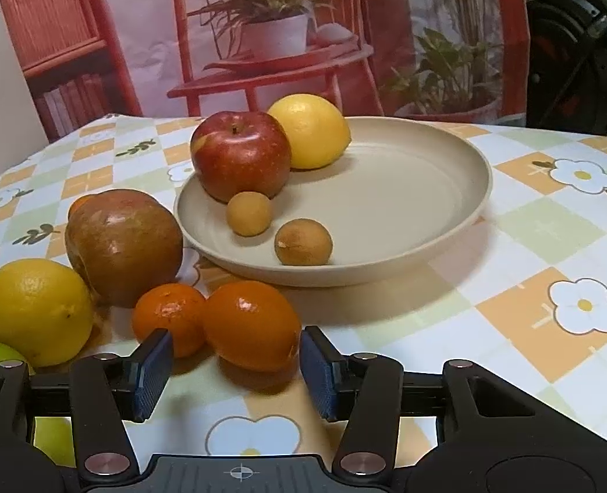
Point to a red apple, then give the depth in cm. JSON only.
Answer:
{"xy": [240, 162], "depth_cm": 25.7}

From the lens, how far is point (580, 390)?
142mm

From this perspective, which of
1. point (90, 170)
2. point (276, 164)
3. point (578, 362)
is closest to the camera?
point (578, 362)

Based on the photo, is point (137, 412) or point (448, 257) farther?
point (448, 257)

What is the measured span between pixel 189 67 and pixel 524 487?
2.983 feet

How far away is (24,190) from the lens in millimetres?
415

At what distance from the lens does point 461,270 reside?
21.6 centimetres

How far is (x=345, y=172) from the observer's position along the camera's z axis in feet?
1.031

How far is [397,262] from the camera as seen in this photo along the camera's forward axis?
19.4cm

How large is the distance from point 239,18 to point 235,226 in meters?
0.710

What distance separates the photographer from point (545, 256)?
213mm

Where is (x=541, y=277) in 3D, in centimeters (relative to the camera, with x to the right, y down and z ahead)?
(12.4, 1.6, 20.0)

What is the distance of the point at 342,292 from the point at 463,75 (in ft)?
3.315

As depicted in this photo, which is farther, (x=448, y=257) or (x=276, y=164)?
(x=276, y=164)

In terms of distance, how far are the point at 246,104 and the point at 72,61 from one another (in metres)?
0.382

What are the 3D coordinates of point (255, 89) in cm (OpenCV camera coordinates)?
(-9.7, -33.6, 89.0)

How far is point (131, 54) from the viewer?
0.762m

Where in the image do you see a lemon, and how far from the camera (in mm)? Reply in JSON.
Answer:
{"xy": [312, 128], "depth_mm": 302}

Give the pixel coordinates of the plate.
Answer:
(458,200)

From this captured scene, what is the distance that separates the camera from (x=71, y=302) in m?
0.180
